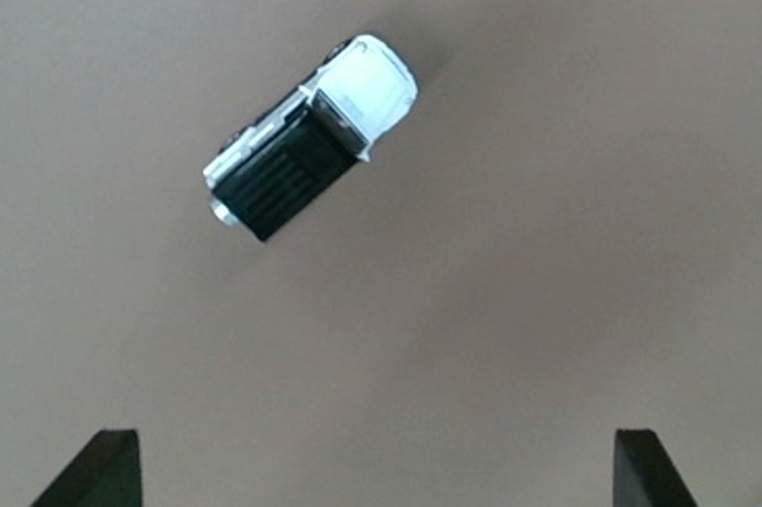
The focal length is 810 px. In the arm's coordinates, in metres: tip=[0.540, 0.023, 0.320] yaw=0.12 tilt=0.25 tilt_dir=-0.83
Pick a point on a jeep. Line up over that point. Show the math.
Jeep: pixel (312, 140)
Where the gripper would land: (329, 109)
Gap right in the picture ≈ -0.010 m
Gap up in the picture ≈ -0.015 m
Picture right, in the arm's axes = (cos(yaw), sin(yaw)) = (cos(0.12), sin(0.12)) = (0.993, 0.120)
Picture up, in the arm's axes = (-sin(yaw), cos(yaw)) = (-0.120, 0.993)
Move = gap right × picture right + gap up × picture up = -0.010 × (0.993, 0.120) + (-0.015) × (-0.120, 0.993) = (-0.008, -0.016) m
Target = tip + move = (0.540, 0.023) + (-0.008, -0.016) = (0.532, 0.007) m
Length of the move = √((-0.008)² + (-0.016)²) = 0.018 m
Lined up already (within 0.02 m)? 0.018 < 0.02, so yes
